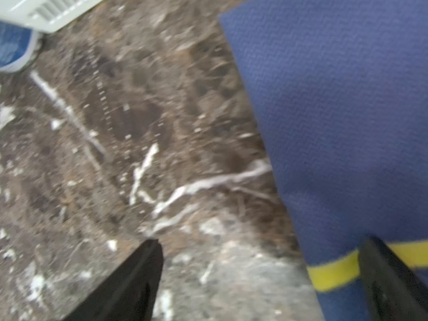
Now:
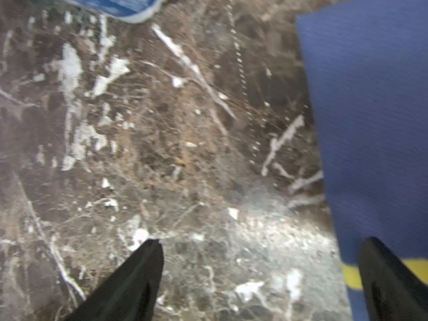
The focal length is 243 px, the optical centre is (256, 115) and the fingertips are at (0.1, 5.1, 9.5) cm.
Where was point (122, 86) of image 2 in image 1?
[9, 133]
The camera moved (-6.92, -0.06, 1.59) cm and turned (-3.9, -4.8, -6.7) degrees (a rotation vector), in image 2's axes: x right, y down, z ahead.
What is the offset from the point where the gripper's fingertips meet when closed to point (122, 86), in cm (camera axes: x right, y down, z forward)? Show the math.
In image 1: (9, 133)
Lens distortion: small
Without the rotation = (9, 133) rotated by (3.9, 4.8, 6.7) degrees = (47, 90)
Parallax in x = 47 − 122 = -75 px
Pixels from centre = 47 − 256 = -209 px
Depth = (focal length × move right − pixels from centre × move ahead) / parallax = (243 × (-6.92) − (-209) × 1.59) / (-75) = (-1681.56 − (-332.31)) / (-75) = -1349.25 / (-75) = 18.0 cm
Right of the camera ≈ -10.0 cm
Down from the camera ≈ -2.0 cm
Offset = (right, down, depth) − fingertips = (-10.0, -2.0, 18.0) − (0.1, 5.1, 9.5) = (-10.1, -7.1, 8.5) cm
Would closing now pinch that exact spot? no
